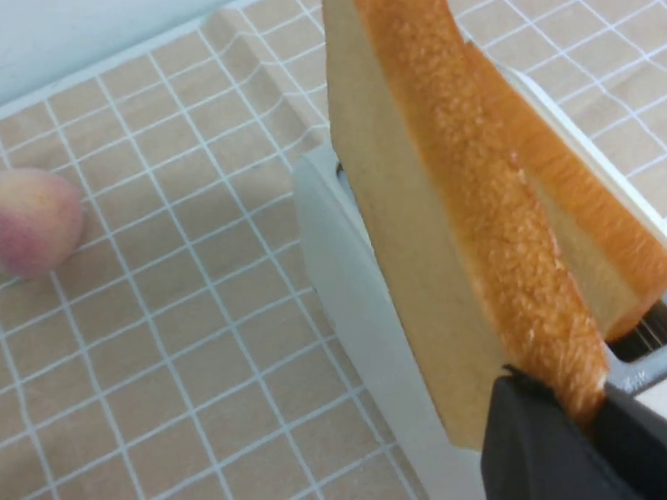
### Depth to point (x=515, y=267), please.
Approximately 111 millimetres

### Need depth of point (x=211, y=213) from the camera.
Approximately 497 millimetres

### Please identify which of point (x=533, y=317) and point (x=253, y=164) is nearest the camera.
Point (x=533, y=317)

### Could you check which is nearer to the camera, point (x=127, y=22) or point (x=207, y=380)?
Point (x=207, y=380)

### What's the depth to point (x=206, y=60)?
Approximately 574 millimetres

